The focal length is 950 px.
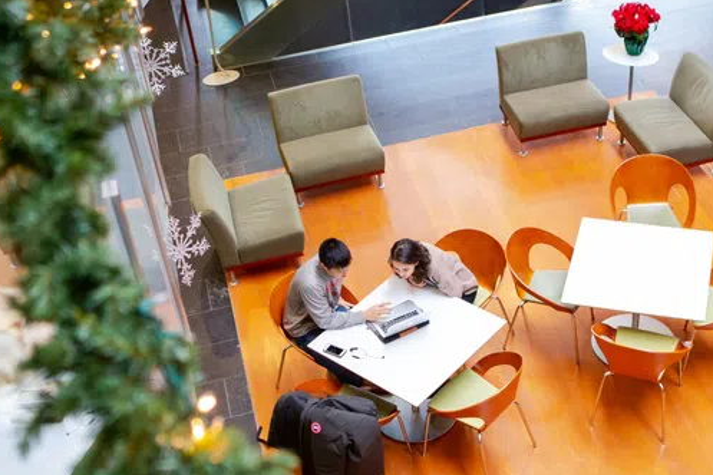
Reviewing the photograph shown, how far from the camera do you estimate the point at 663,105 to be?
8.53 metres

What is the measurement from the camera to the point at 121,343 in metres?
1.51

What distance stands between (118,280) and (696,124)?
7524 millimetres

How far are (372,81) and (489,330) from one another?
16.3 ft

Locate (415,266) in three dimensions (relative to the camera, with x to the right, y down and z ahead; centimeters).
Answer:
(38, 19, 614)

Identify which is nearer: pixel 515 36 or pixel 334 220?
pixel 334 220

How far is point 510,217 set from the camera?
8099 millimetres

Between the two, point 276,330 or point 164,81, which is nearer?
point 276,330

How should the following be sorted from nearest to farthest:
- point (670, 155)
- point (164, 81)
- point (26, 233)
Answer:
point (26, 233)
point (670, 155)
point (164, 81)

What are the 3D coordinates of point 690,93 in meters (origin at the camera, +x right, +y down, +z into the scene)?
(2.97, -1.28, 8.34)

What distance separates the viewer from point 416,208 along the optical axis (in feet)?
27.3

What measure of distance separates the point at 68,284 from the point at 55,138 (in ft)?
1.03

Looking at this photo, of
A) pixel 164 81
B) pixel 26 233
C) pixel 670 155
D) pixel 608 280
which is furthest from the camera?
pixel 164 81

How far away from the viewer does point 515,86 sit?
9010 mm

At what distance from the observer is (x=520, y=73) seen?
894cm

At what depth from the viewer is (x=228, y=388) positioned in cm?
684

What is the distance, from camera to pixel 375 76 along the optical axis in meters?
10.4

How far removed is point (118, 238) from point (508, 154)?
582 centimetres

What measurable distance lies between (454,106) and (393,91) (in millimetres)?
750

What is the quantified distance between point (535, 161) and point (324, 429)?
4250 mm

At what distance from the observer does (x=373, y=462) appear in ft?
18.0

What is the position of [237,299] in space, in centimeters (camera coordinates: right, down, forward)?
(-94, 49, 762)

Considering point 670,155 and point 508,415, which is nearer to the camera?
point 508,415
